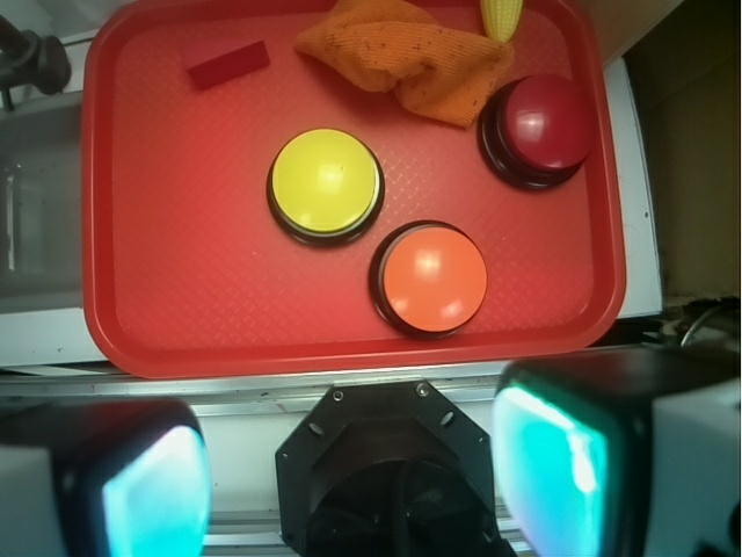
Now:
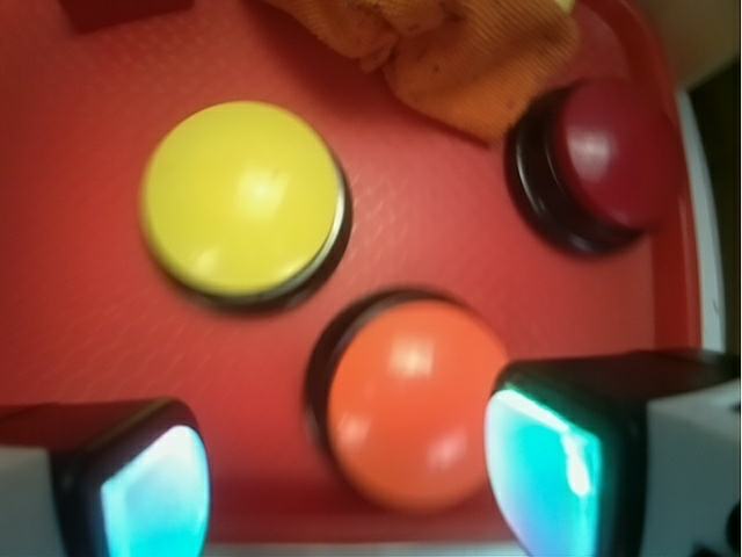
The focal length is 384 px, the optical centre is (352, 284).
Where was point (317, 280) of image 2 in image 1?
[367, 223]
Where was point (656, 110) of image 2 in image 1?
[574, 89]
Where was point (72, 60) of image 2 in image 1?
[201, 109]
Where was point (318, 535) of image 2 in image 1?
[384, 366]
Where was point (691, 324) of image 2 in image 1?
[614, 227]
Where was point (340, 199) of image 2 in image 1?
[376, 174]
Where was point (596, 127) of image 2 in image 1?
[532, 108]
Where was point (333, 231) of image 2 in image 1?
[374, 195]
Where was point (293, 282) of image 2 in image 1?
[354, 225]
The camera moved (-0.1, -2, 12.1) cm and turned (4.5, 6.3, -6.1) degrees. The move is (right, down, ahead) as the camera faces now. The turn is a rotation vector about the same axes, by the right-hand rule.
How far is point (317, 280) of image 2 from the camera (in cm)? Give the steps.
Same point in image 1: (367, 223)
Lens distortion: small
Without the rotation = (367, 223) rotated by (-4.5, -6.3, 6.1) degrees = (330, 253)
Disparity in y = 253 - 280 = -27 px
Pixels from centre = 253 - 284 = -31 px
Depth = (focal length * move down - pixels from centre * move ahead) / disparity = (384 * (-2) - (-31) * 12.1) / (-27) = (-768 - (-375.1)) / (-27) = -392.9 / (-27) = 14.6 cm
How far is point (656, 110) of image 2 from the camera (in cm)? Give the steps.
Same point in image 1: (574, 89)
Lens distortion: too large to triangulate
Estimated depth ~ 16.5 cm
